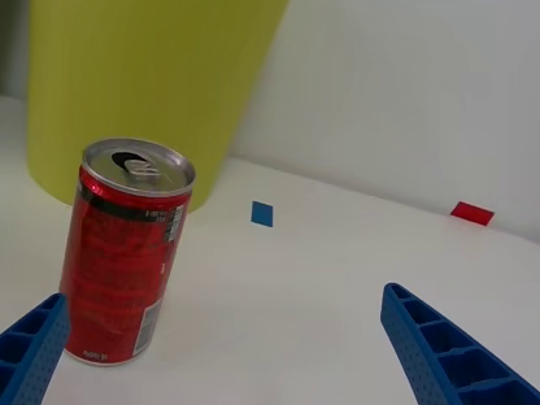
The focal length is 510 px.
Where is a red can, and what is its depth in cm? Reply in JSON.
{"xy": [122, 252], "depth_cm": 22.3}
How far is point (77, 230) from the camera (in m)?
0.229
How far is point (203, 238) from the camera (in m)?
0.386
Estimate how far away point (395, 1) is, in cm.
46.7
